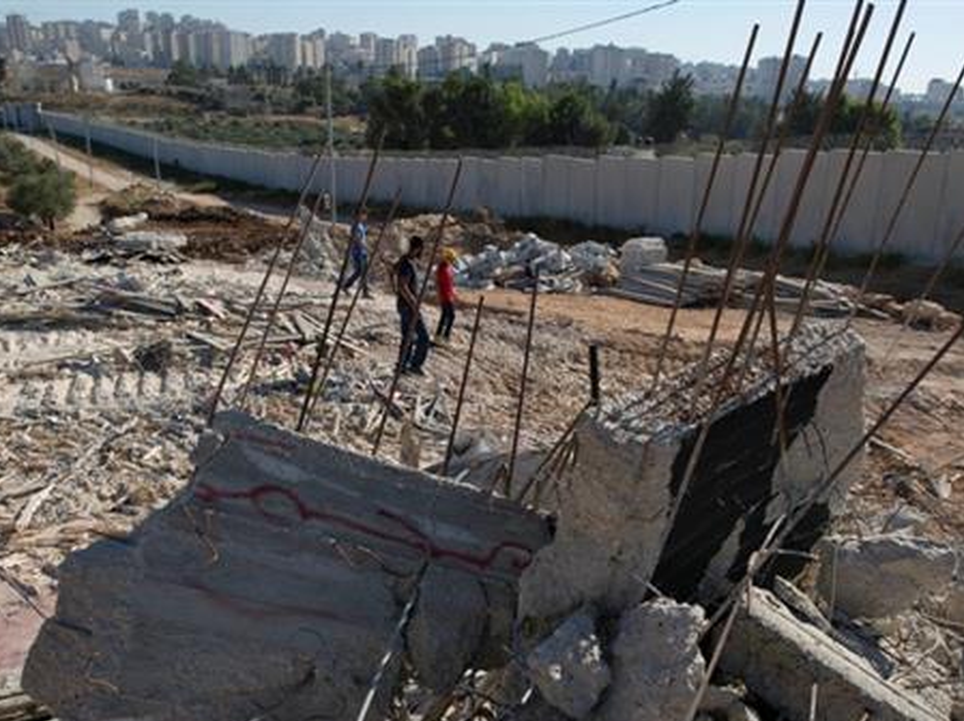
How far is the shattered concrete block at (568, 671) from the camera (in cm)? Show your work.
Edges: (530, 679), (595, 619)
Physical size ≈ 28.9 cm
Size in pixels = √((595 − 530)² + (679 − 619)²) = 88 px
Focal length ≈ 900 px
Depth = focal length × physical size / size in pixels = 900 × 28.9 / 88 = 295.6 cm
